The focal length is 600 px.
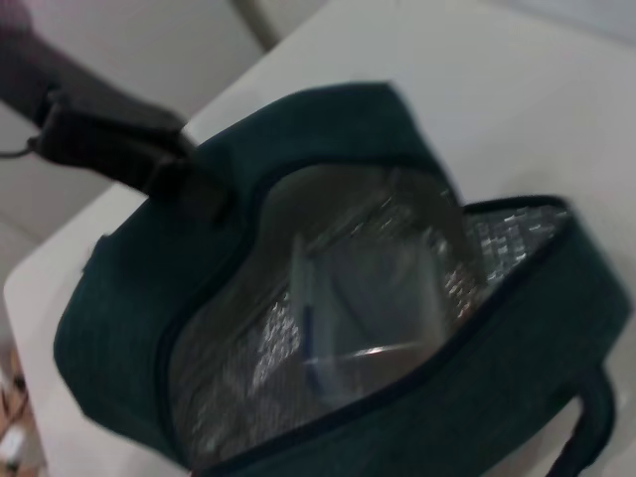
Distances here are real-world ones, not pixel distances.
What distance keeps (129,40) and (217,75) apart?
0.192 metres

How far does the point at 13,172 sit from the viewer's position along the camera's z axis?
1.277 meters

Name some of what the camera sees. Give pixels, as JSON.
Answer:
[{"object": "lunch box", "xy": [343, 318]}, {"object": "bag", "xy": [497, 339]}]

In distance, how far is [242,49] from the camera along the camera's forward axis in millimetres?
1308

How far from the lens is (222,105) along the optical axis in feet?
2.359

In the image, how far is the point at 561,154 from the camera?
0.464m

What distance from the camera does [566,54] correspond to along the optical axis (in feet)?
1.709

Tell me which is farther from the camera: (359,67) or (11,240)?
(11,240)

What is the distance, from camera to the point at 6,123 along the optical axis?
1.228m

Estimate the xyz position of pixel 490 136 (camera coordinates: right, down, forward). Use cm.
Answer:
(13.9, -8.7, 50.8)

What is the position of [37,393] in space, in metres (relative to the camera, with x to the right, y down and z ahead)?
(-0.272, 0.144, 0.575)

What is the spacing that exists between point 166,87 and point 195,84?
61 mm

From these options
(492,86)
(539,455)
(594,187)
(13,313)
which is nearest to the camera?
(539,455)

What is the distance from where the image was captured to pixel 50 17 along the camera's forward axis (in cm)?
113.4

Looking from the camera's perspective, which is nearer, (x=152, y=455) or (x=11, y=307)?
(x=152, y=455)

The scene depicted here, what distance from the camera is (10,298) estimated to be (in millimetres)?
677

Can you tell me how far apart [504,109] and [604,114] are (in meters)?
0.080

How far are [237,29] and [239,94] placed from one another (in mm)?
629
